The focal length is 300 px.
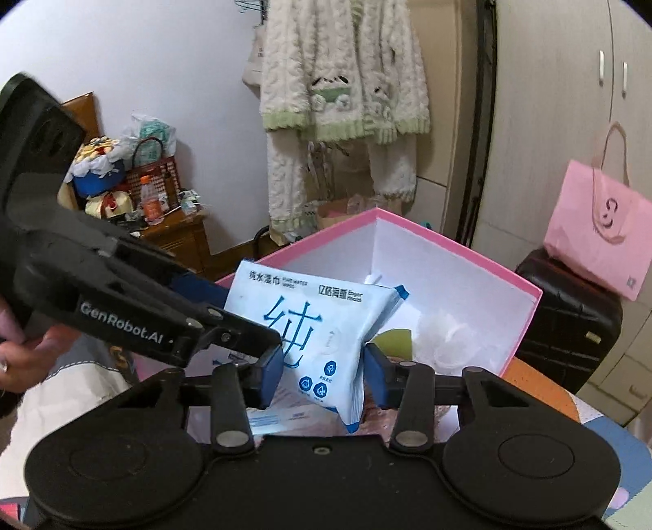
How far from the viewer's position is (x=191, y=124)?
1109 millimetres

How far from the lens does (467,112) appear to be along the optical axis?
0.870m

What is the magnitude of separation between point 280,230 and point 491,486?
38.47 inches

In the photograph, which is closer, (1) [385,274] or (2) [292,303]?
(2) [292,303]

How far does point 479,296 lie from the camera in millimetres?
274

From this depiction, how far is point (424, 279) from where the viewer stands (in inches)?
12.79

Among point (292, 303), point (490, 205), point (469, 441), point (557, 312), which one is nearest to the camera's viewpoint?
point (469, 441)

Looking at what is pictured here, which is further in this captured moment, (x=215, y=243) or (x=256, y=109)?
(x=215, y=243)

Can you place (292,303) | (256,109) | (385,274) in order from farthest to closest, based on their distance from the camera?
(256,109) → (385,274) → (292,303)

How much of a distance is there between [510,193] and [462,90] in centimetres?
40.3

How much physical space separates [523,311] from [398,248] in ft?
0.513

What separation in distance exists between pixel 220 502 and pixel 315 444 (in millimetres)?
23

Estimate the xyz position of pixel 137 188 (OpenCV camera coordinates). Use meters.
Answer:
(-0.705, -0.360, 0.977)

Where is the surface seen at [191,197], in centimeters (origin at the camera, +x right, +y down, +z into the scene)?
(-50.2, -32.7, 107.1)

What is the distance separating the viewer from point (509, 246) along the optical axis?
0.839m

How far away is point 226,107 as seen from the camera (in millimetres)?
1161

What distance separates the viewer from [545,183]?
25.89 inches

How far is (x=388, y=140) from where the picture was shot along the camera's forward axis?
0.912m

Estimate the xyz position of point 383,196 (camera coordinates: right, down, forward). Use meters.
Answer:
(0.245, -0.335, 1.140)

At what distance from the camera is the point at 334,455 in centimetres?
5.3

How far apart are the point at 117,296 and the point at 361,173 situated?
130.3 centimetres

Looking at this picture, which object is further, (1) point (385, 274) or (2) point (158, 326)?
(1) point (385, 274)

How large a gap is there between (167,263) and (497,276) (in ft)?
0.904
